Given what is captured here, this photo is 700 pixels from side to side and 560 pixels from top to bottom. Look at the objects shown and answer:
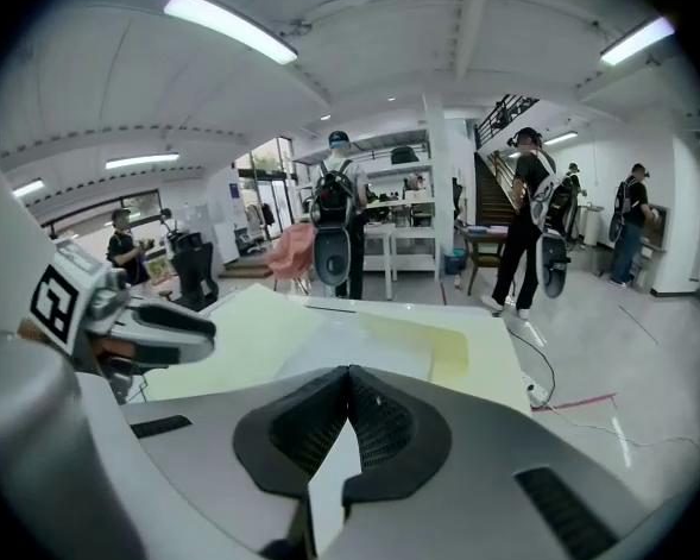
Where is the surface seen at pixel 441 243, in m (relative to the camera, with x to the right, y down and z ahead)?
(1.269, -0.511, 2.308)

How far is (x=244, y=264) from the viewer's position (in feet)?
12.403

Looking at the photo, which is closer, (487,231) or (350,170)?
(350,170)

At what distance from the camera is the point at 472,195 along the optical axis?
349.5 centimetres

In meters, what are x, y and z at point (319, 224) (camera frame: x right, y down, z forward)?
(-0.244, -0.443, 1.373)

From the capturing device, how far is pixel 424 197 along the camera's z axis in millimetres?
1903

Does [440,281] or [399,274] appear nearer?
[440,281]

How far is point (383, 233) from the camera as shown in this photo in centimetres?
169.0

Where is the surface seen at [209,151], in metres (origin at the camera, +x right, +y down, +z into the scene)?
(-2.907, -2.664, 2.668)

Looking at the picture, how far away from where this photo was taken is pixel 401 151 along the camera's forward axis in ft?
5.985

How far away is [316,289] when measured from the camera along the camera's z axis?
2.581 m

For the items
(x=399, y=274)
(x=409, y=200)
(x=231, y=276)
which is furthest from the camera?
(x=231, y=276)

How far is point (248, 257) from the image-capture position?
4248 millimetres

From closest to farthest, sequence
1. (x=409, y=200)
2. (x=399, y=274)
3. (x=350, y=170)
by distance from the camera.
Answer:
(x=350, y=170)
(x=409, y=200)
(x=399, y=274)

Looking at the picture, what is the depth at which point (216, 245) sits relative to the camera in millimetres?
3807

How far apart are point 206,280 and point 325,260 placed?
137.2cm

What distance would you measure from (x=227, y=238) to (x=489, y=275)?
218.88 inches

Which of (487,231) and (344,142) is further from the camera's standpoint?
(487,231)

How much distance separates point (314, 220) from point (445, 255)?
186.4 centimetres

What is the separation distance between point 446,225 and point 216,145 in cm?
424.6

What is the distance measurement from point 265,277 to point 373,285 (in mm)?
2139

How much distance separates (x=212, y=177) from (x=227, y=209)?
98.0 cm

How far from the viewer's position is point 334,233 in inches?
52.87
